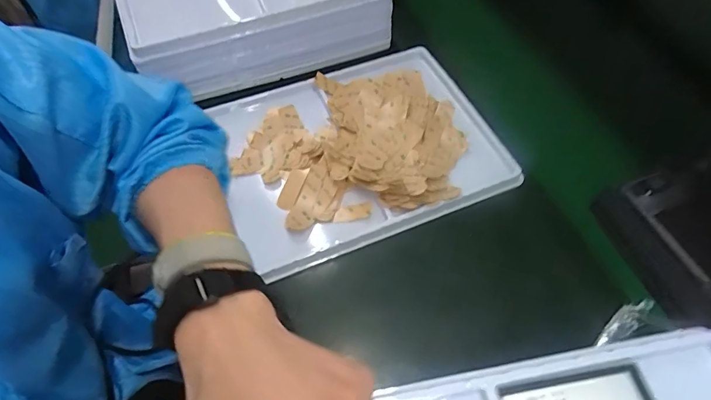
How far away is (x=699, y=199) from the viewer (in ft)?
1.558

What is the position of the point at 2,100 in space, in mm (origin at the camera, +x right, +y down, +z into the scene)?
(-194, -55, 244)

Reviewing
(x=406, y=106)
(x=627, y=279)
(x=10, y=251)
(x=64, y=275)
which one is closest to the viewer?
(x=10, y=251)

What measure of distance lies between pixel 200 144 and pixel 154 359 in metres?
0.228

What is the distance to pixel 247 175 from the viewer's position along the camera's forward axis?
19.92 inches

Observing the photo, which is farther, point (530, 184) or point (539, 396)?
point (530, 184)

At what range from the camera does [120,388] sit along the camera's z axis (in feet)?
1.368

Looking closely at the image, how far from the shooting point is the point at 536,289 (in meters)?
0.485

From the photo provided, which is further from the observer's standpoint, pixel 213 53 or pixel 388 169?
pixel 213 53

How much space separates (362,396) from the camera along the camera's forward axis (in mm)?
218

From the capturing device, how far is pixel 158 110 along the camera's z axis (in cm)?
33.6

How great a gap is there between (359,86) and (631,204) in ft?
1.085

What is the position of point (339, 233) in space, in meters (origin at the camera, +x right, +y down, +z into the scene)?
(-0.017, 0.035, 0.457)

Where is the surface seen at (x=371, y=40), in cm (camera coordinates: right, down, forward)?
(2.2, -21.9, 61.0)

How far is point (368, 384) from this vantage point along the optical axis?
22.5 centimetres

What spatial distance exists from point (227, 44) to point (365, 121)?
20.8 centimetres

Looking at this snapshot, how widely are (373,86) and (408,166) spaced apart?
12.7 cm

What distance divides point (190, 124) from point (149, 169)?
0.047 meters

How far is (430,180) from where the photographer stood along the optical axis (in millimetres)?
480

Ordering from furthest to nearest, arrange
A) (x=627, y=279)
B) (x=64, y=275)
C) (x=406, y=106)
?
(x=406, y=106) > (x=627, y=279) > (x=64, y=275)

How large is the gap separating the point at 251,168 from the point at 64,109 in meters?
0.233

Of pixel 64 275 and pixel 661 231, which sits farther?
pixel 661 231

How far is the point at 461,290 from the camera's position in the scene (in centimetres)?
49.5
